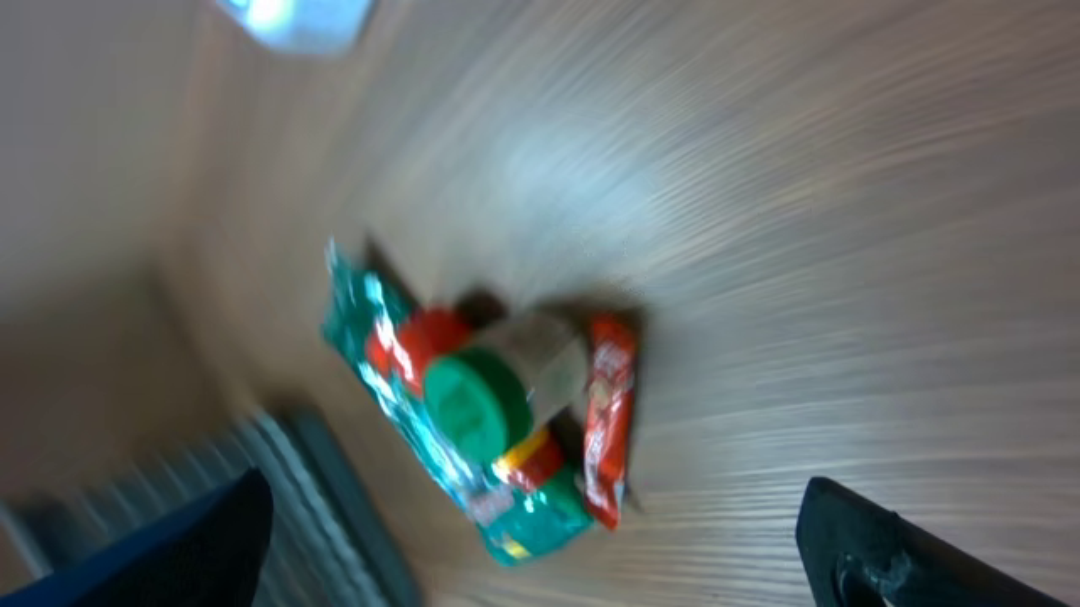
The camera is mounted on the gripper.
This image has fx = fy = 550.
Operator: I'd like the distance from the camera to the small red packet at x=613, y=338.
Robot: ~31.7 cm
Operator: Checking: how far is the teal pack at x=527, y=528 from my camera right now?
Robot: ~43.2 cm
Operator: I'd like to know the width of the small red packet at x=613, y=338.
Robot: ~2.7 cm
